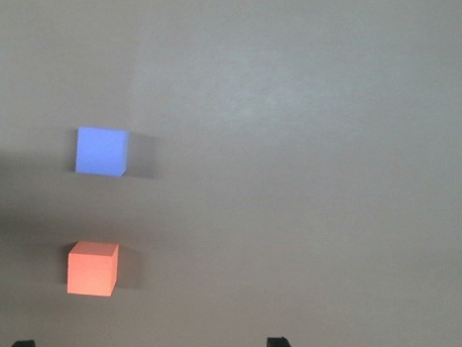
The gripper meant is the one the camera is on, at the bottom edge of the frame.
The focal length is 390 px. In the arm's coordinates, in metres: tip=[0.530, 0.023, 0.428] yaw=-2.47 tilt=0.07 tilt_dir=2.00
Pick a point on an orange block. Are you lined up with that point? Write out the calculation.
Orange block: pixel (93, 269)
Where the gripper would land: (173, 189)
Error right in the picture ≈ -0.113 m
Error up in the picture ≈ -0.104 m
Picture right, in the arm's axes = (cos(yaw), sin(yaw)) = (cos(-2.47), sin(-2.47)) = (-0.783, -0.622)
Picture up, in the arm's axes = (-sin(yaw), cos(yaw)) = (0.622, -0.783)
Move = error right × picture right + error up × picture up = -0.113 × (-0.783, -0.622) + (-0.104) × (0.622, -0.783) = (0.024, 0.152) m
Goal = tip + move = (0.530, 0.023) + (0.024, 0.152) = (0.554, 0.175) m
Length of the move = √(0.024² + 0.152²) = 0.154 m
Lined up (within 0.02 m)? 0.154 ≥ 0.02, so no
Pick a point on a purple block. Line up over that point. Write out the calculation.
Purple block: pixel (102, 150)
Where the gripper would land: (173, 189)
Error right in the picture ≈ -0.091 m
Error up in the picture ≈ 0.062 m
Picture right, in the arm's axes = (cos(yaw), sin(yaw)) = (cos(-2.47), sin(-2.47)) = (-0.783, -0.622)
Picture up, in the arm's axes = (-sin(yaw), cos(yaw)) = (0.622, -0.783)
Move = error right × picture right + error up × picture up = -0.091 × (-0.783, -0.622) + 0.062 × (0.622, -0.783) = (0.110, 0.008) m
Goal = tip + move = (0.530, 0.023) + (0.110, 0.008) = (0.640, 0.031) m
Length of the move = √(0.110² + 0.008²) = 0.110 m
Lined up before the move (within 0.02 m)? 0.110 ≥ 0.02, so no
